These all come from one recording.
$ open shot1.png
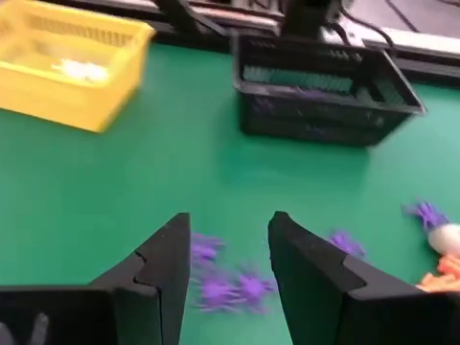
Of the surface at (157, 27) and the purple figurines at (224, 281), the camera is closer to the purple figurines at (224, 281).
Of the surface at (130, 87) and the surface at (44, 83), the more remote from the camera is the surface at (130, 87).
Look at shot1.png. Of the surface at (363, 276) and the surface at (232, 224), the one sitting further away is the surface at (232, 224).
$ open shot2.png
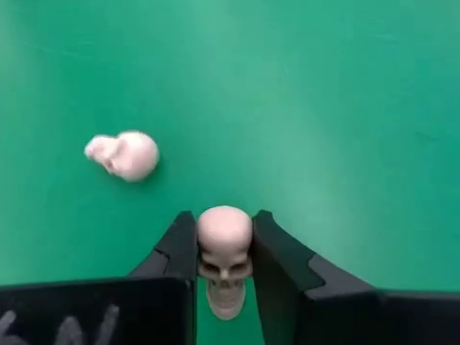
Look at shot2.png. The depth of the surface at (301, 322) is 7 cm.
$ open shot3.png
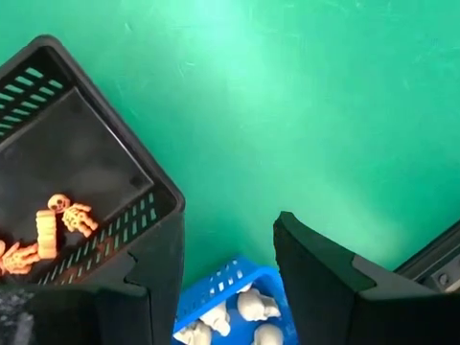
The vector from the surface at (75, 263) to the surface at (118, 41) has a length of 15 cm.
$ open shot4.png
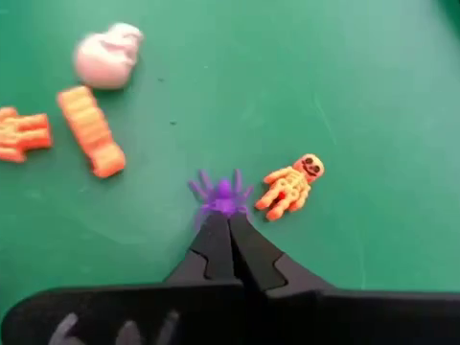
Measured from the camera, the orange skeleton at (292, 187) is 13 cm away.
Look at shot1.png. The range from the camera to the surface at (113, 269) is 6 cm.
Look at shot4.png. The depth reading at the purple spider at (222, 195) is 13 cm.
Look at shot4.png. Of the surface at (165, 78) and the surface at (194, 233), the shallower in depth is the surface at (194, 233).
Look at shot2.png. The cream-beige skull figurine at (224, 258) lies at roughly 9 cm from the camera.
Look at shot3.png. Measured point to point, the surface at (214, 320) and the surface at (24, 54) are 20 cm apart.
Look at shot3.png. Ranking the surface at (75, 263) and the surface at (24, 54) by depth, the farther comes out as the surface at (75, 263).
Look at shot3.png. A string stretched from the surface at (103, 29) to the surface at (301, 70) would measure 14 cm.
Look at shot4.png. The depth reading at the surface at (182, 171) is 13 cm.
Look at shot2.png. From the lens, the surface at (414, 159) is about 15 cm away.
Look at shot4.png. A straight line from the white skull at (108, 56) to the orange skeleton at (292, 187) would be 9 cm long.
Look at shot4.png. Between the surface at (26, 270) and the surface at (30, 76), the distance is 8 cm.
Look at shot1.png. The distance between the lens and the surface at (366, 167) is 28 cm.
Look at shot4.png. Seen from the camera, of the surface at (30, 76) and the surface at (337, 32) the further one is the surface at (337, 32).
